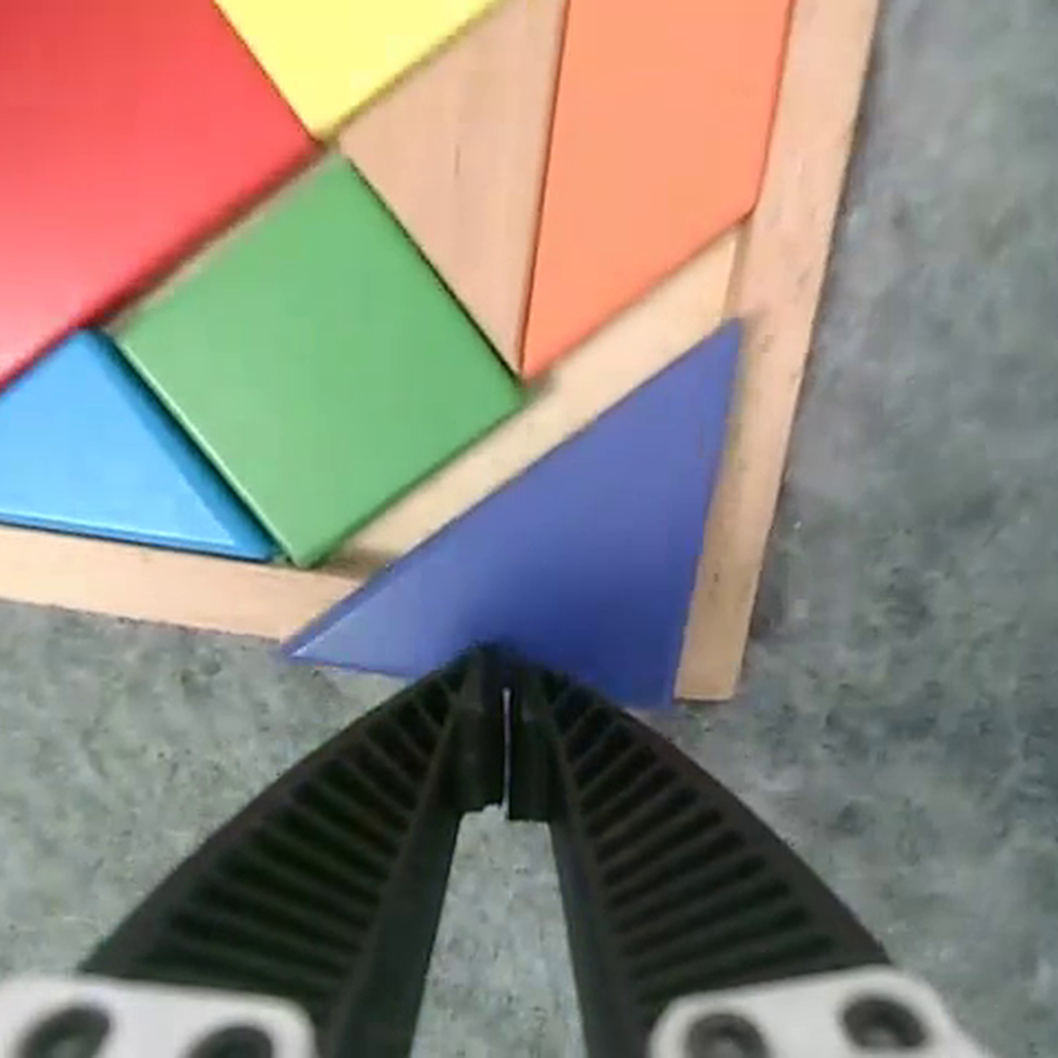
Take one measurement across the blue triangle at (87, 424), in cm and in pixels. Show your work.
Real size ≈ 2.4 cm
Endpoints: (72, 531), (101, 337)
Size in pixels = √((101 - 72)² + (531 - 337)²) = 196 px
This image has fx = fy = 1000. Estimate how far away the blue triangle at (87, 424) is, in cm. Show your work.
Distance from the camera = focal length × real size / size in pixels = 1000 × 2.4 / 196 = 12.2 cm
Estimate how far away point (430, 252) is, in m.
0.12
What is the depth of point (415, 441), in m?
0.12
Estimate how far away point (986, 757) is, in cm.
14.5
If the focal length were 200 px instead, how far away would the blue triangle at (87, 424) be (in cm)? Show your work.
Distance from the camera = focal length × real size / size in pixels = 200 × 2.4 / 196 = 2.4 cm
